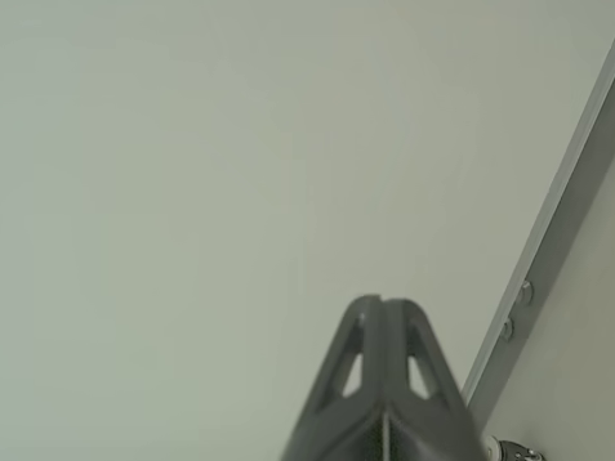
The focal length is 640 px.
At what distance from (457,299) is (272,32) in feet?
1.361

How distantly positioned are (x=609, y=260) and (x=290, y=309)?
402 mm

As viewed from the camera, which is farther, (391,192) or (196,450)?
(196,450)

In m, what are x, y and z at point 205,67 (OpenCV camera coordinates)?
(-0.101, -0.164, 0.660)

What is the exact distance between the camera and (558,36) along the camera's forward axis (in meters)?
0.667

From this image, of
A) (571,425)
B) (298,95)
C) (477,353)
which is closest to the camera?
(298,95)

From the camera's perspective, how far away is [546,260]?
2.889ft

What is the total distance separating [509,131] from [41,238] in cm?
54.4

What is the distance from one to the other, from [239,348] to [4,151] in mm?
362

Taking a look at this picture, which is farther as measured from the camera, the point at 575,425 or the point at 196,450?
the point at 196,450

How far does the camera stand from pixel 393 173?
2.408 feet

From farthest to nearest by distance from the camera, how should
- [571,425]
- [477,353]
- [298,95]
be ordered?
[477,353]
[571,425]
[298,95]

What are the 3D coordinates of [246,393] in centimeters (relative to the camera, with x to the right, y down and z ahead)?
(-8.3, 22.8, 88.1)

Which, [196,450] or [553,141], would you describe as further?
[196,450]

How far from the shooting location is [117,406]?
2.852 ft

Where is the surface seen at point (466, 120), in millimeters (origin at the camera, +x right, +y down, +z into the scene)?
(180, -124, 708)

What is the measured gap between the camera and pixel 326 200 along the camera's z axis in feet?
2.443

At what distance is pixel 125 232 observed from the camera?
74.1 cm

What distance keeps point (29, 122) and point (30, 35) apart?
0.088m

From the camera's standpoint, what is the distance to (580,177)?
82.6 centimetres

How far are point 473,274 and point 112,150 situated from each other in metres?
0.462

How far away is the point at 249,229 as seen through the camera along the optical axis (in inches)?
29.76

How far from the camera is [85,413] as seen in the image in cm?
87.0
